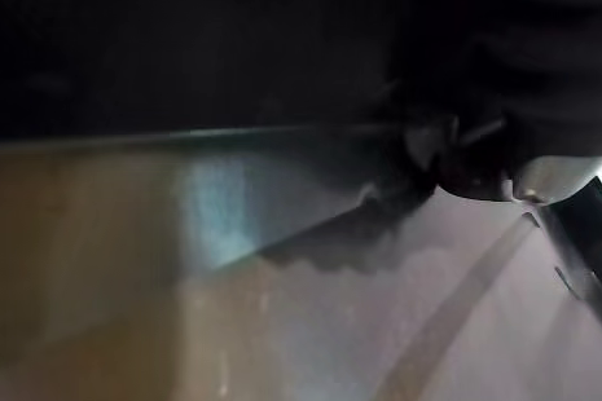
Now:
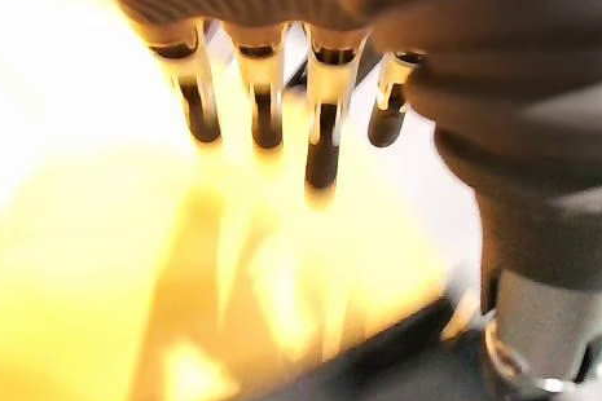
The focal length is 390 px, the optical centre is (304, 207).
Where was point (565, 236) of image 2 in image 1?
on the gripper
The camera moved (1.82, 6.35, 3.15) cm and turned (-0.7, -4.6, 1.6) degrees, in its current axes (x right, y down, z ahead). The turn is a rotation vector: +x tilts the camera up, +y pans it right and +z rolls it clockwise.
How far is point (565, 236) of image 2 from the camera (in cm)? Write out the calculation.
Same point in image 1: it moves with the camera, so can't triangulate
Estimated depth: about 5.3 cm
